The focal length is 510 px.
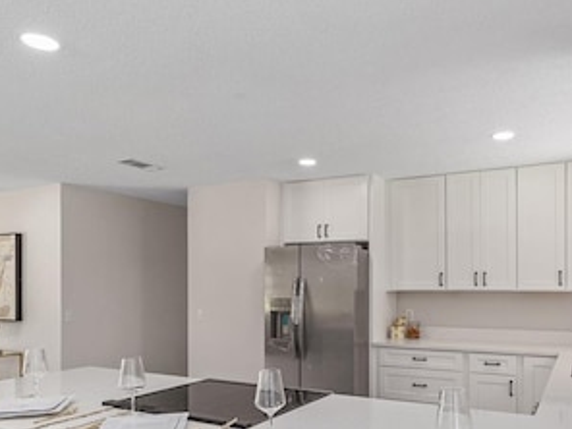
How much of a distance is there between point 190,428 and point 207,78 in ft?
5.25

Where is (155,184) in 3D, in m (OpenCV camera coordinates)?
(-1.20, -0.24, 5.18)

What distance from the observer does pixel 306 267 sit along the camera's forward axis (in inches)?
172

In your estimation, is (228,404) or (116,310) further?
(116,310)

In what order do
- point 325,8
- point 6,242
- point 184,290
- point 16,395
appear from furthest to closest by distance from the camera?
point 184,290, point 6,242, point 16,395, point 325,8

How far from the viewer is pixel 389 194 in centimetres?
471

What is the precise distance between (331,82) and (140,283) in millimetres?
4278

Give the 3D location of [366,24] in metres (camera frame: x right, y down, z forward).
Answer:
(0.31, -0.69, 1.99)

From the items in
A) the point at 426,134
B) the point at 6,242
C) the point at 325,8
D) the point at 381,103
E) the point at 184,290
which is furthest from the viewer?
the point at 184,290

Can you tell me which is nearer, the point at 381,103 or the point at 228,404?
the point at 228,404

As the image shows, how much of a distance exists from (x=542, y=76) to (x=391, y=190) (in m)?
2.41

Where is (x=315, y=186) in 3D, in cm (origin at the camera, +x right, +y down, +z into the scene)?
(31, -23, 474)

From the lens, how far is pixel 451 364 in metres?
3.87

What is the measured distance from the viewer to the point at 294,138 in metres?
3.47

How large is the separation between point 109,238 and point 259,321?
211cm

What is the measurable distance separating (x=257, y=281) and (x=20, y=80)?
255 centimetres

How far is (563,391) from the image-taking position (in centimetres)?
220

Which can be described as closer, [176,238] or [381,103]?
[381,103]

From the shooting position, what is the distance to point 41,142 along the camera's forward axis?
12.5ft

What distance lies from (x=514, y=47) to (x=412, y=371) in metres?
2.81

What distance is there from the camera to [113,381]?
259 centimetres

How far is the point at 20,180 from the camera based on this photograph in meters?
5.21

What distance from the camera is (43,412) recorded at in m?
1.94
